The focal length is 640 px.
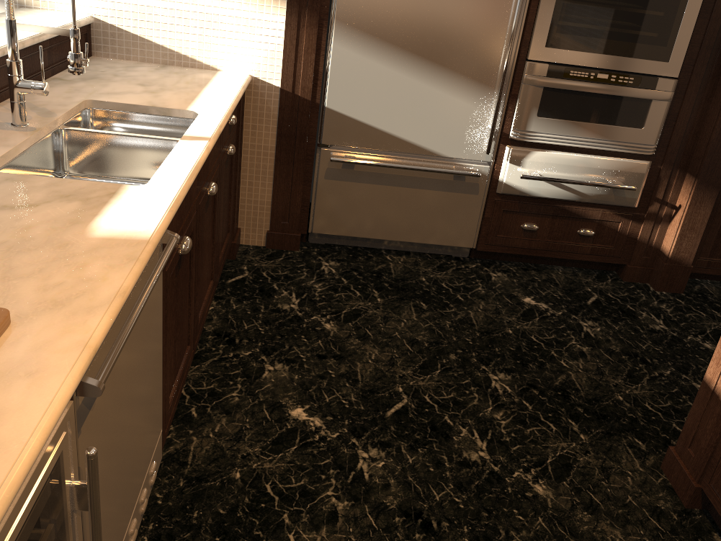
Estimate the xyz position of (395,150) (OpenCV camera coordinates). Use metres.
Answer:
(0.17, -0.61, 3.17)

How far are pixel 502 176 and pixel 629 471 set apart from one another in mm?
1537

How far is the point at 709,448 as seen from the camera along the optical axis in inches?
81.8

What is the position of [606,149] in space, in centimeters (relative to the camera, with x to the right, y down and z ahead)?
(125, -61, 318)

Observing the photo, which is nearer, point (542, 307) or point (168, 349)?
point (168, 349)

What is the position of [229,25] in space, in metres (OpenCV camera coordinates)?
(-0.61, -1.13, 2.85)

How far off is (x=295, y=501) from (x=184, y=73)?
1887mm

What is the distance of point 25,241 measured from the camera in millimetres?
1330

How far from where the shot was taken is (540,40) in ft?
9.58

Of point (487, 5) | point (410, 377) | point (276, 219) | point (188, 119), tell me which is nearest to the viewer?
point (188, 119)

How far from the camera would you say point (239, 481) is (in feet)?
6.66

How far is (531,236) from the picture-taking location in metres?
3.44

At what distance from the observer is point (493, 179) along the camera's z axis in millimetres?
3264

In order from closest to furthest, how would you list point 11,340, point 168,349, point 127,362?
point 11,340, point 127,362, point 168,349

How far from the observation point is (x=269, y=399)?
2370 mm

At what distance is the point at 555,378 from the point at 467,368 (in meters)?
0.37

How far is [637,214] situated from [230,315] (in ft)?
7.19

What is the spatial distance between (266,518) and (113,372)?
82 cm

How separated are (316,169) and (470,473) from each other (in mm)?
1685

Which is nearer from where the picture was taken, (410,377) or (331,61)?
(410,377)

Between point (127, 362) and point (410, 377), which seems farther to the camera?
point (410, 377)

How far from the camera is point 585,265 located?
365cm

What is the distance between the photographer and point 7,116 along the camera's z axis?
78.9 inches
